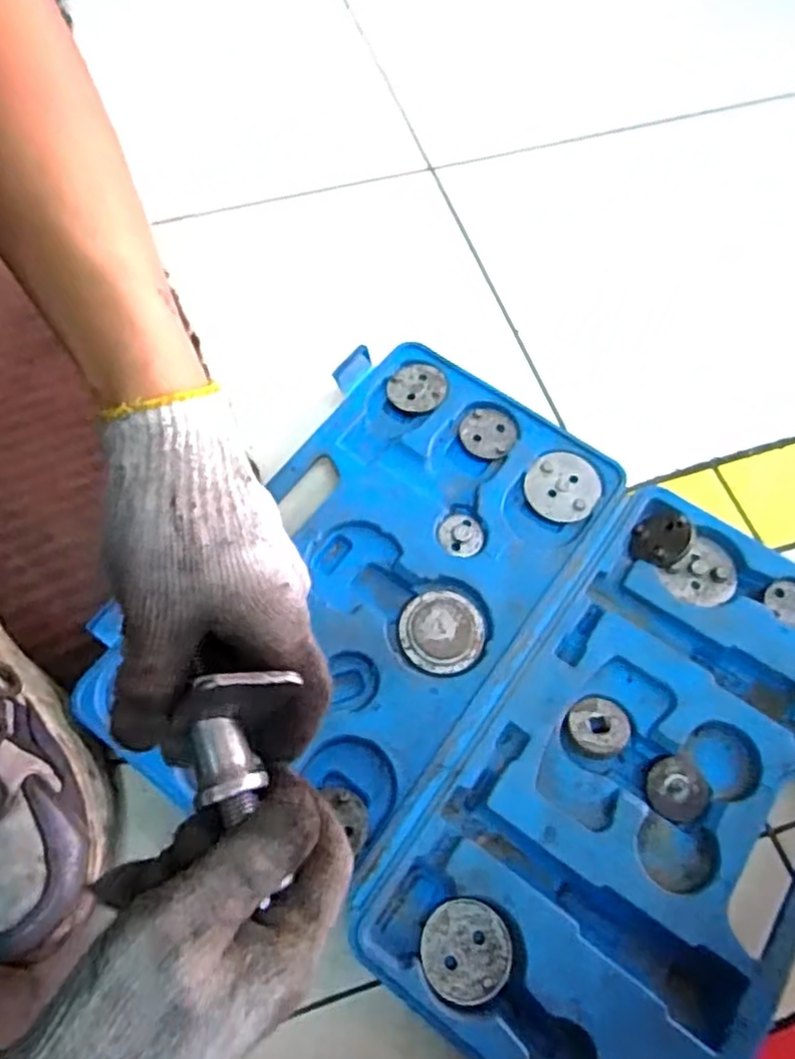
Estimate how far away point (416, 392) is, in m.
0.516
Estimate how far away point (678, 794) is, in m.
0.397
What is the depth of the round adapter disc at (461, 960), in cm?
36.9
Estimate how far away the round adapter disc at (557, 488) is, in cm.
48.8
